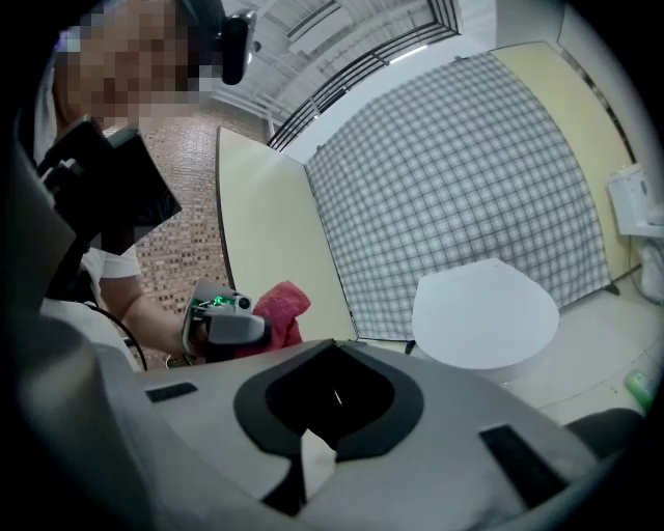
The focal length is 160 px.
Measured from the camera, pixel (241, 180) is 30.6 inches away.
From where the picture was taken, pixel (453, 177) is about 25.3 inches away.
In this image, the depth of pixel (325, 221) is roughly 51.7 inches.
Depth comparison of pixel (267, 193) and pixel (193, 226): the farther is pixel (193, 226).
Of pixel (416, 284) and pixel (361, 257), the more remote from the camera is pixel (361, 257).
